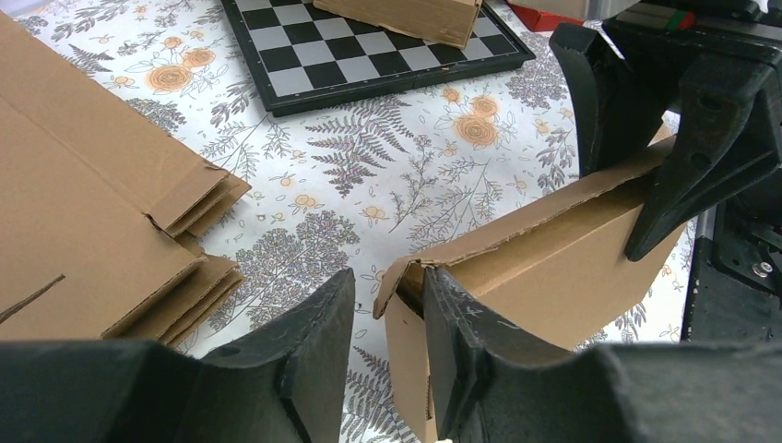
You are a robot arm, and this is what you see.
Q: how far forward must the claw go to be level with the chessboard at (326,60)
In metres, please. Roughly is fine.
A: Approx. 0.31 meters.
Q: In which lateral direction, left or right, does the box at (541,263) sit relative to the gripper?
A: Right.
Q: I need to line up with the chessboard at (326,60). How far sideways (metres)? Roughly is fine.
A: Left by 0.07 meters.
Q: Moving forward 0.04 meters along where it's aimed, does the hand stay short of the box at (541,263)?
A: No.
